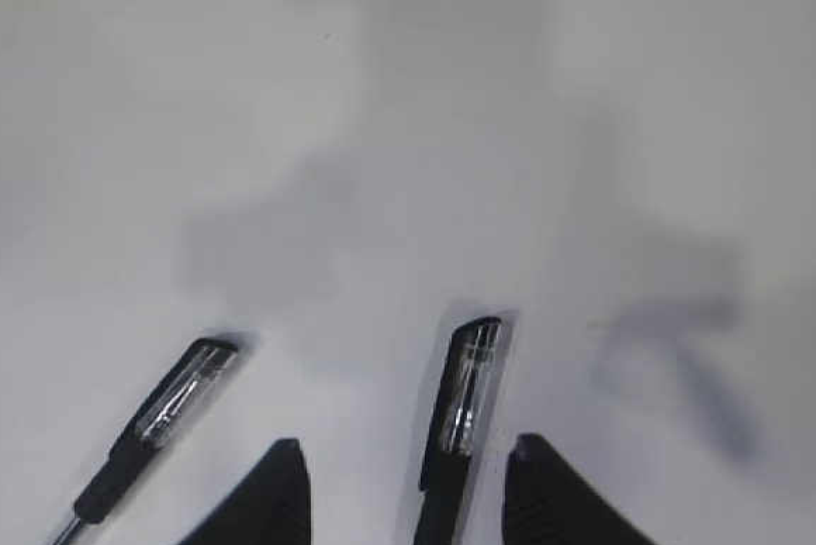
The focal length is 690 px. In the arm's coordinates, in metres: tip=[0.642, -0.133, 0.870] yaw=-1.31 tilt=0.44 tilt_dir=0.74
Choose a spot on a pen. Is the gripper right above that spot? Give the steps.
Pen: pixel (155, 426)
Where the gripper would land: (452, 393)
Gap right in the image ≈ -0.088 m
Gap up in the image ≈ -0.011 m
Image right, in the arm's axes = (cos(yaw), sin(yaw)) = (cos(-1.31), sin(-1.31)) = (0.258, -0.966)
Image up, in the arm's axes = (-sin(yaw), cos(yaw)) = (0.966, 0.258)
Move = gap right · image right + gap up · image up = -0.088 · (0.258, -0.966) + (-0.011) · (0.966, 0.258) = (-0.033, 0.082) m
New position = tip + move = (0.642, -0.133) + (-0.033, 0.082) = (0.609, -0.051) m
Distance to move = √((-0.033)² + 0.082²) = 0.088 m
Lined up (within 0.02 m)? 0.088 ≥ 0.02, so no
